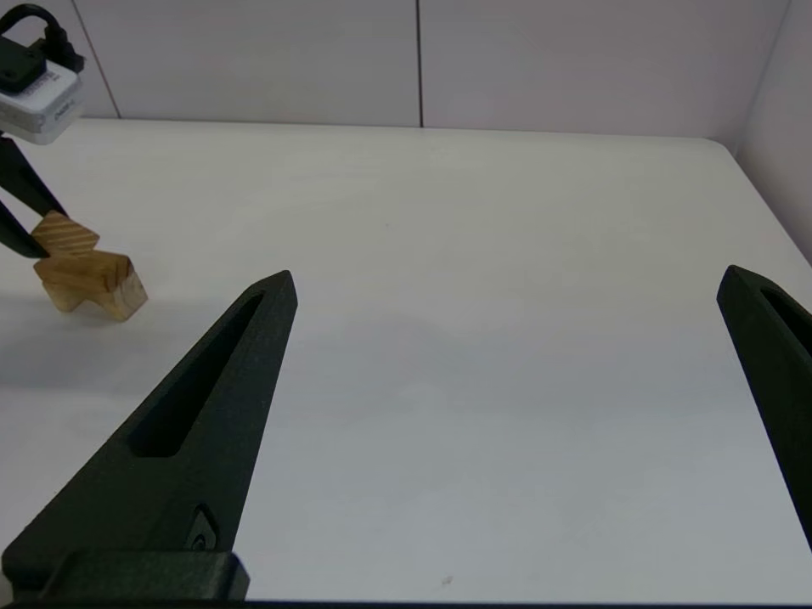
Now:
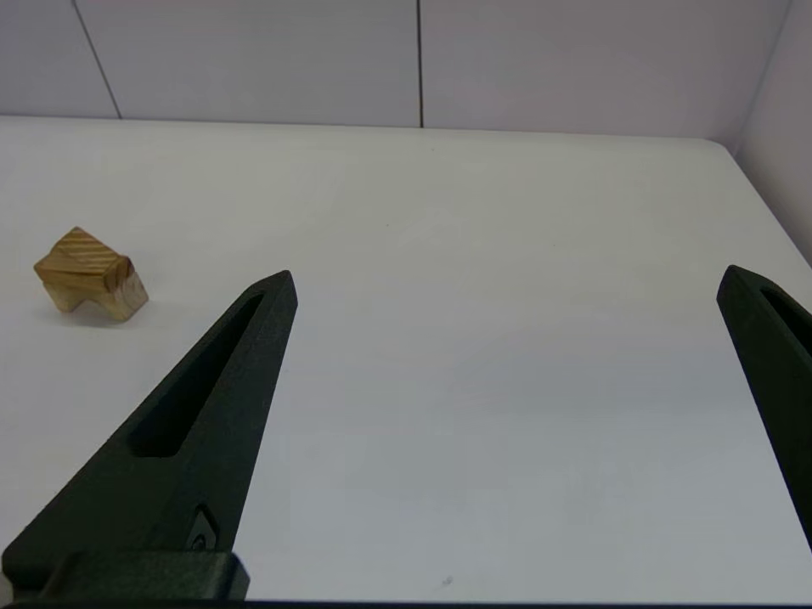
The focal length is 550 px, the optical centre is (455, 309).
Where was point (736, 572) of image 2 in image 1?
[737, 572]
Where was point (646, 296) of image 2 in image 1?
[646, 295]
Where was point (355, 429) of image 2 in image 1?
[354, 429]
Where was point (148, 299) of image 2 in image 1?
[147, 298]
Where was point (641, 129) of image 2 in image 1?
[641, 129]
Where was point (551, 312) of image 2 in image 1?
[551, 312]
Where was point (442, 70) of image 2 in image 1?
[442, 70]
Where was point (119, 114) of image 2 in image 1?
[118, 113]
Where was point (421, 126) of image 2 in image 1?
[421, 125]
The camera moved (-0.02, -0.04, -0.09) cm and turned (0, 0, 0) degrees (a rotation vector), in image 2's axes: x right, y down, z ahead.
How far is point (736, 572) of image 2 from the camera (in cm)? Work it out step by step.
Same point in image 1: (737, 572)
Lens distortion: small
Without the rotation = (737, 572) rotated by (0, 0, 0) degrees = (737, 572)
Shift in x = 737 − 736 = 1 px, too small to triangulate
Depth ≈ 26.6 cm
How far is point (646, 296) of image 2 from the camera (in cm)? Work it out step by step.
Same point in image 1: (646, 295)
Lens distortion: small
Without the rotation = (646, 295) rotated by (0, 0, 0) degrees = (646, 295)
Shift in y = 295 − 296 = -1 px, too small to triangulate
Depth ≈ 43.7 cm
